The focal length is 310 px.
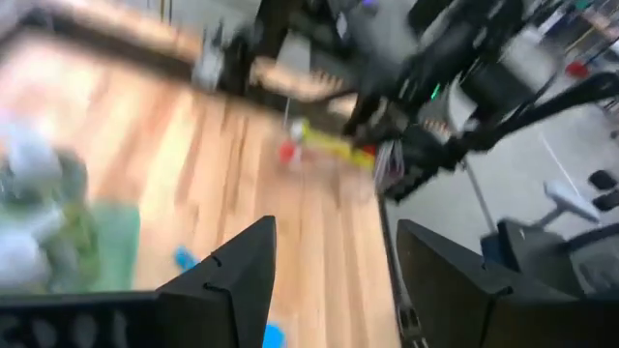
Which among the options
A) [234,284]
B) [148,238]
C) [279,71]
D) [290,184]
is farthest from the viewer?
[279,71]

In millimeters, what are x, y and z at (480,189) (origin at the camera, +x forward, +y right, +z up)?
(2310, 1245, -97)

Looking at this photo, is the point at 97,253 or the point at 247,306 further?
the point at 97,253

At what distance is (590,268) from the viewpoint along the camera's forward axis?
1231 millimetres

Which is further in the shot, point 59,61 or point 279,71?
point 279,71

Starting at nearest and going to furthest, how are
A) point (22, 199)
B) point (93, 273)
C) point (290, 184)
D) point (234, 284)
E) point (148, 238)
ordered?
point (234, 284)
point (22, 199)
point (93, 273)
point (148, 238)
point (290, 184)

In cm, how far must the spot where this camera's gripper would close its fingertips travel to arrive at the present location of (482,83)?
36.0

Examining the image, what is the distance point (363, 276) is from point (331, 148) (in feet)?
1.00

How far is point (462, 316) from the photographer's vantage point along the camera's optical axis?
2.68 inches

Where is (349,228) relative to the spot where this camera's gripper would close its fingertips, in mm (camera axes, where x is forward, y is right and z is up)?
(521, 65, -85)

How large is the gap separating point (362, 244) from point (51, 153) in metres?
0.51

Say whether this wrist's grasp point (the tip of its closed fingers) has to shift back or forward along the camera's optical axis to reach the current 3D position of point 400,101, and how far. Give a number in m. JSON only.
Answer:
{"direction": "forward", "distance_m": 0.310}

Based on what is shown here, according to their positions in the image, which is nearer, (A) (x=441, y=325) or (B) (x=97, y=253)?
(A) (x=441, y=325)

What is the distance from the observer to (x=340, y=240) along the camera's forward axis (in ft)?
1.98

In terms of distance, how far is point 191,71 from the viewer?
0.67m

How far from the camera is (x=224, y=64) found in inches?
26.13

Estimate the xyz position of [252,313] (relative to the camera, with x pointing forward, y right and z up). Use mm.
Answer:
(77, -15, -34)

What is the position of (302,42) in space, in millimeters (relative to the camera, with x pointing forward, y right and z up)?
(921, -29, 398)

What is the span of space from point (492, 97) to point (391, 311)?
0.39m

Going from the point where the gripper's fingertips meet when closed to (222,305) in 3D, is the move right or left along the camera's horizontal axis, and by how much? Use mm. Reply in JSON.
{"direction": "left", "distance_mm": 26}

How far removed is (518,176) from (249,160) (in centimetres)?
283.0

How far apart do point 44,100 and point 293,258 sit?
0.48 meters

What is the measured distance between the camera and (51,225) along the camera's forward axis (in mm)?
249

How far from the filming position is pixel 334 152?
738 millimetres

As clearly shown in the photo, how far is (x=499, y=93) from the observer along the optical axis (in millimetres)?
376

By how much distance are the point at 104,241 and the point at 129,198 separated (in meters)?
0.08

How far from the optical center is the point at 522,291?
0.06 metres
